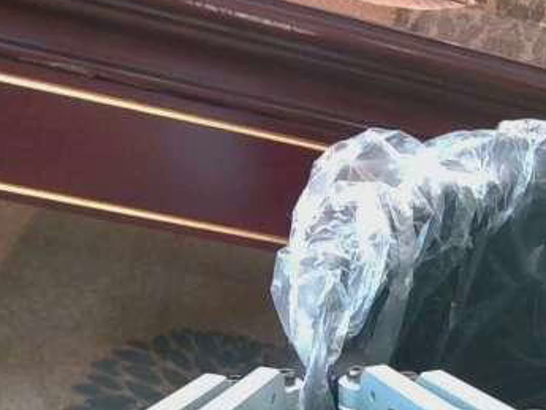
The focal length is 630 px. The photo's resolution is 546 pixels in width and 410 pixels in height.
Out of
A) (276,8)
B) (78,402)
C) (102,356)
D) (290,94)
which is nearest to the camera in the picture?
(276,8)

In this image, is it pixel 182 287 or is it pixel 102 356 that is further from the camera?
pixel 182 287

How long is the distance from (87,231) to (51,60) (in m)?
0.645

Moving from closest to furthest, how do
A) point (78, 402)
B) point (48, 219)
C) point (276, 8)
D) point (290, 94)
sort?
point (276, 8), point (290, 94), point (78, 402), point (48, 219)

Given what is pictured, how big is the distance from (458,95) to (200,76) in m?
0.194

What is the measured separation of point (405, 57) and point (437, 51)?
0.077 ft

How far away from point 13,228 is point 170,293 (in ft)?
0.936

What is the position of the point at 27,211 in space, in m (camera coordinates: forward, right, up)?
(1.074, -0.423, -0.011)

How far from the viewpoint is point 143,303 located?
0.925 m

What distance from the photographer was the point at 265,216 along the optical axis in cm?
52.4

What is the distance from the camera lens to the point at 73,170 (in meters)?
0.499

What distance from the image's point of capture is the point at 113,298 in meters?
0.914

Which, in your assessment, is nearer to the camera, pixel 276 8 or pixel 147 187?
pixel 276 8

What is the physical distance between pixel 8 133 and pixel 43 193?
2.15 inches

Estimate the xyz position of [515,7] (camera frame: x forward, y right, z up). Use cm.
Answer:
(205.1, 79.8, 65.2)

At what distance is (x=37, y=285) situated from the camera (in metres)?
0.895

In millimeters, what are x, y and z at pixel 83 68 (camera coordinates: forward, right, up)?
(463, -141, 101)

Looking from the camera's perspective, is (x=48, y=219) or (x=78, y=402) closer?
(x=78, y=402)

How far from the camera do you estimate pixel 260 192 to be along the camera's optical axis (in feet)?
1.688

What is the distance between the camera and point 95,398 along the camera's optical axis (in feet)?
2.401

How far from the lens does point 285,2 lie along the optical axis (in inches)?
16.77

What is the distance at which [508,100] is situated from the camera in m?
0.468

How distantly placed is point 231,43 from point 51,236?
690mm
